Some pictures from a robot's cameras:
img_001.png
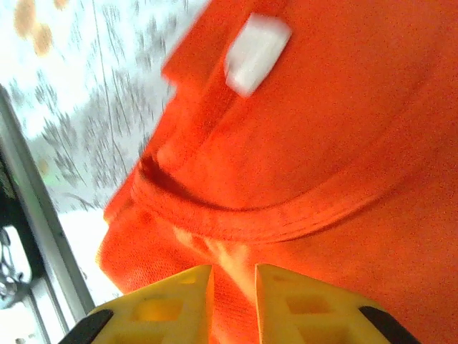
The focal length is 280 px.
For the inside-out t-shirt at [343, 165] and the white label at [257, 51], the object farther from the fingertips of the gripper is the white label.
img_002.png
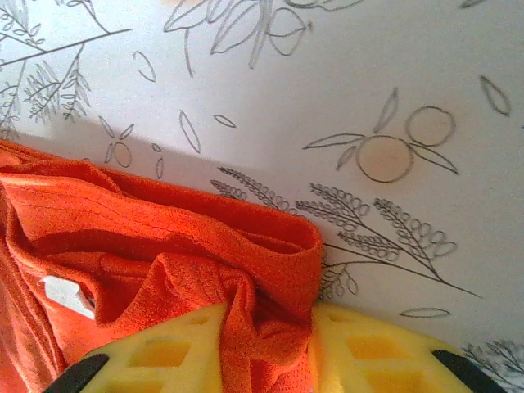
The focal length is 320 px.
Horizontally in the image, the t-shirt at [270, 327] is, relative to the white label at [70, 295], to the right.
